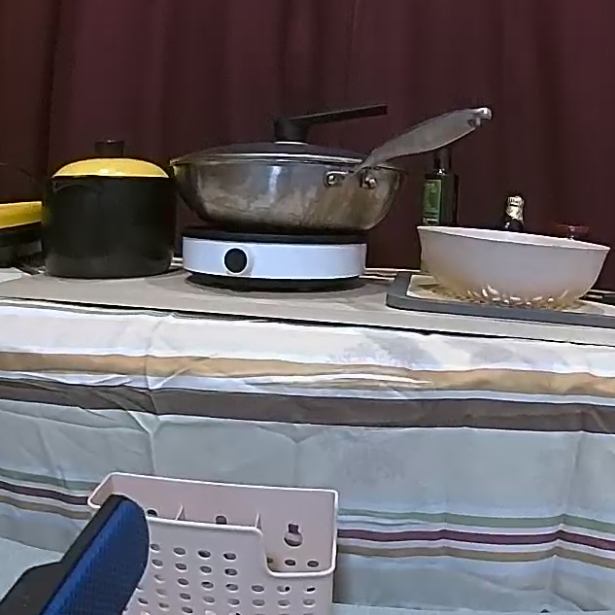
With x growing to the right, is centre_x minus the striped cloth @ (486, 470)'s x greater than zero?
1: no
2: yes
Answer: 1
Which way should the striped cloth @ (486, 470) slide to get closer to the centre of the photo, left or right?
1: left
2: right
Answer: 1
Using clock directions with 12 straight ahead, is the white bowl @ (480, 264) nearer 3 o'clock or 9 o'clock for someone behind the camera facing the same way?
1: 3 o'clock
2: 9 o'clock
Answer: 1
